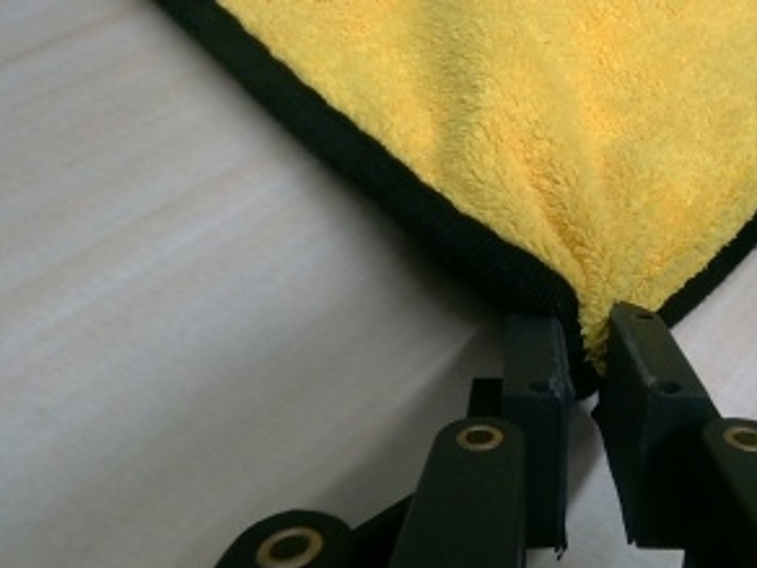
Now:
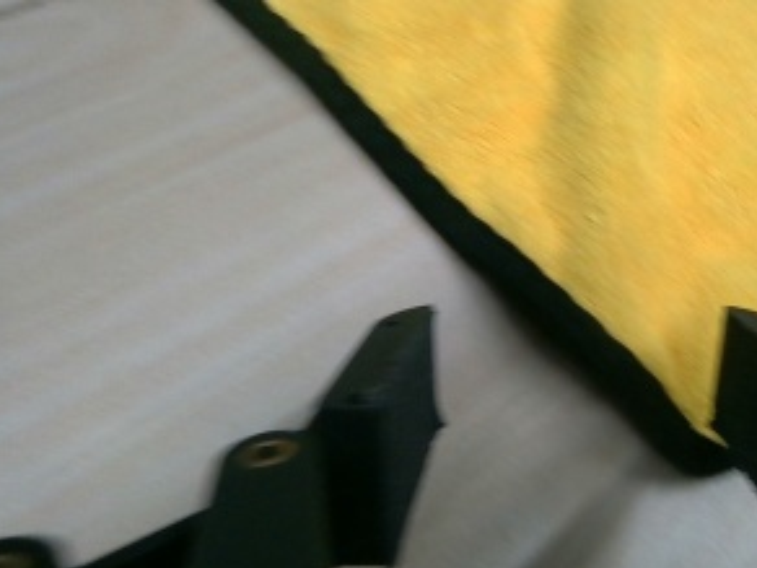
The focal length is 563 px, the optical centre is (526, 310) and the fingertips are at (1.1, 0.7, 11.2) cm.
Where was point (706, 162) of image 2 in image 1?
[605, 55]
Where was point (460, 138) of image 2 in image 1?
[320, 36]
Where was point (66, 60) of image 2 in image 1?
out of view
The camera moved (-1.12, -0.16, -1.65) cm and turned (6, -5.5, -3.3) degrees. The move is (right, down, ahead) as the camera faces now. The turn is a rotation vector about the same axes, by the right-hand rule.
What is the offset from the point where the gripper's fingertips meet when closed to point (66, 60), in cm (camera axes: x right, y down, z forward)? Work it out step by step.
In image 1: out of view, so can't triangulate
Depth ~ 15.2 cm
Right of the camera ~ -12.6 cm
Down from the camera ~ -6.8 cm
From the fingertips = (right, down, depth) - fingertips = (-12.6, -6.8, 15.2) - (1.1, 0.7, 11.2) = (-13.7, -7.5, 4.0) cm
Between the fingers? no
